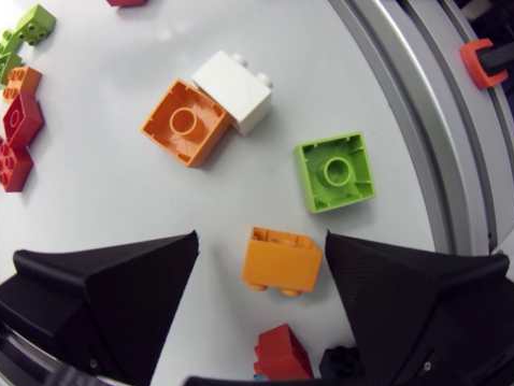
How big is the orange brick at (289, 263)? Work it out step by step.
Actual span ~ 3.1 cm
Edges: (245, 256), (319, 268)
Apparent span = sqrt((319 - 245)**2 + (268 - 256)**2) = 75 px
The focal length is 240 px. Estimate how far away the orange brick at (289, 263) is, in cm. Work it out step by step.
Depth = focal length * actual span / apparent span = 240 * 3.1 / 75 = 9.9 cm
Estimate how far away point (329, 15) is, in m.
0.13
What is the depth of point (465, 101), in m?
0.09
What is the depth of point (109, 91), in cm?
12.9
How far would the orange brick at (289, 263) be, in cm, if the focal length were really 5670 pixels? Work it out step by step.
Depth = focal length * actual span / apparent span = 5670 * 3.1 / 75 = 234.4 cm
